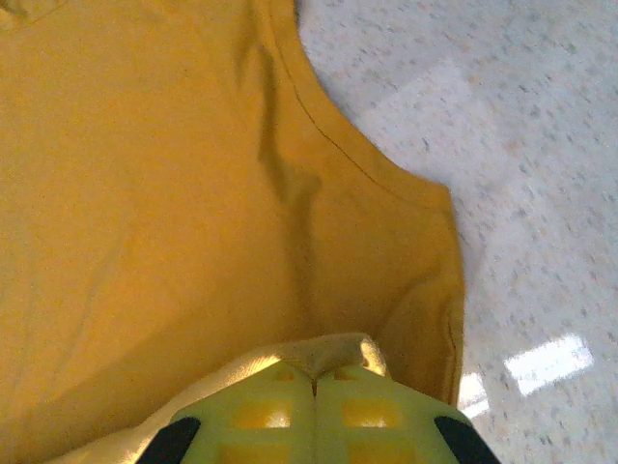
Operator: Depth estimate for pixel (235, 144), please. Answer in centimeters.
Robot: 25.8 cm
Operator: Distance of pixel (485, 165) from the lens (centimeters)?
Robot: 21.4 cm
Operator: how far is pixel (544, 297) from pixel (485, 165) in real life
Answer in centimeters.
Robot: 8.0 cm
